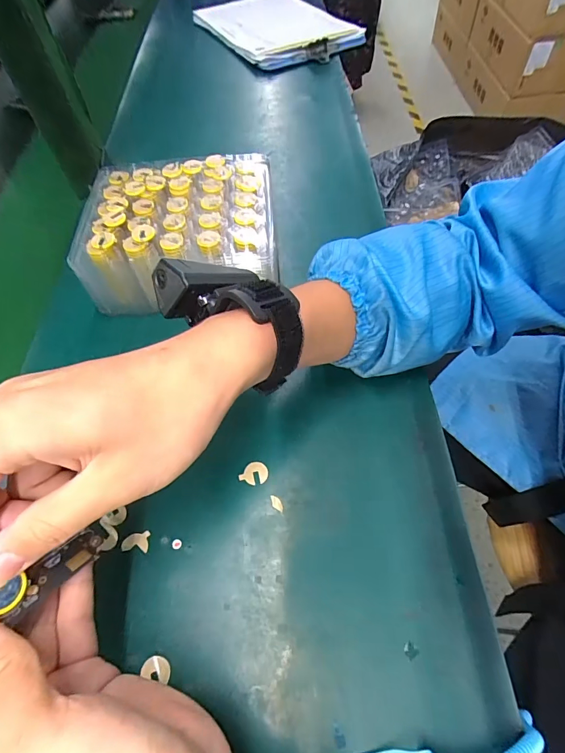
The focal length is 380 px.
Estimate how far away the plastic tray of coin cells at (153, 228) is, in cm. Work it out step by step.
Edges: (67, 257), (277, 257)
Actual size ≈ 20.0 cm
Size in pixels = 277 - 67 = 210 px
Distance from the camera = focal length × actual size / size in pixels = 380 × 20.0 / 210 = 36.2 cm
